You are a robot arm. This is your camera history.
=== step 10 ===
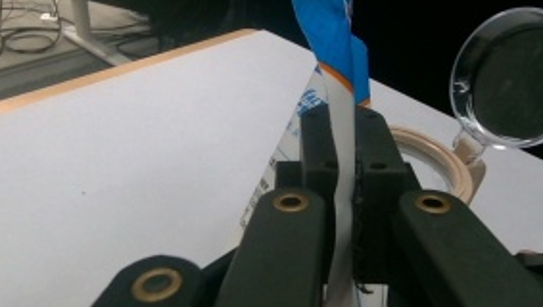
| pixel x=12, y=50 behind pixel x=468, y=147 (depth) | 1.537 meters |
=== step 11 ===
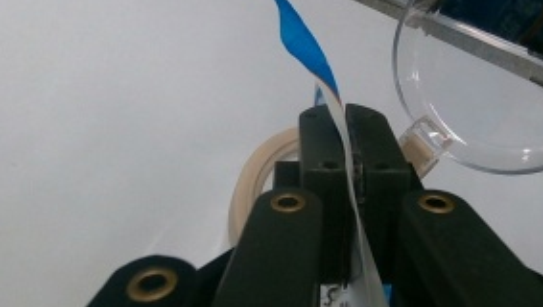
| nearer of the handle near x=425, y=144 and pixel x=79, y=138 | The handle near x=425, y=144 |
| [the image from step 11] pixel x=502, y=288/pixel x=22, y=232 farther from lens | Pixel x=22, y=232 |
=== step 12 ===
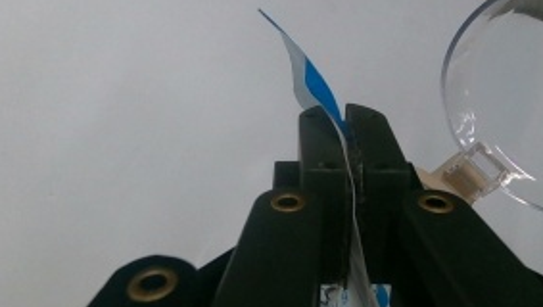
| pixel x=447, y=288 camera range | 0.059 meters |
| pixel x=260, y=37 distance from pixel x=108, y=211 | 0.152 meters |
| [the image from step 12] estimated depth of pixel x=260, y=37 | 0.296 meters |
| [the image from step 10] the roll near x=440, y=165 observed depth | 0.254 meters |
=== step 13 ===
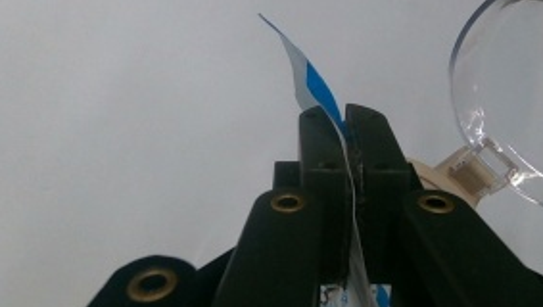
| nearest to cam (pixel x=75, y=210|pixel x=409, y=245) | Pixel x=409, y=245 |
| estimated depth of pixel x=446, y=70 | 0.284 meters |
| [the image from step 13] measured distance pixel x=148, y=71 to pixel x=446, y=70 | 0.201 meters |
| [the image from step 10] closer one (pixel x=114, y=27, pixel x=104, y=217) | Pixel x=104, y=217 |
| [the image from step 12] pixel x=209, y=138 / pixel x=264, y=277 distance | 0.207 meters |
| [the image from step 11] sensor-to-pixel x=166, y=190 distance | 0.251 meters |
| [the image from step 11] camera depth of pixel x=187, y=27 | 0.323 meters |
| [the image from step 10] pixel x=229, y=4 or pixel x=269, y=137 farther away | Pixel x=229, y=4 |
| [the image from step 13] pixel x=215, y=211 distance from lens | 0.239 meters |
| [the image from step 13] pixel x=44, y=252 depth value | 0.226 meters |
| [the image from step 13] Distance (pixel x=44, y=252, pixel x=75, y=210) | 0.025 meters |
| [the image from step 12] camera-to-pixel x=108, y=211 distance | 0.241 meters |
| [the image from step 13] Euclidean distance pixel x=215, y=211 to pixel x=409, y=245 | 0.177 meters |
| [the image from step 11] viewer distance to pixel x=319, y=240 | 0.069 meters |
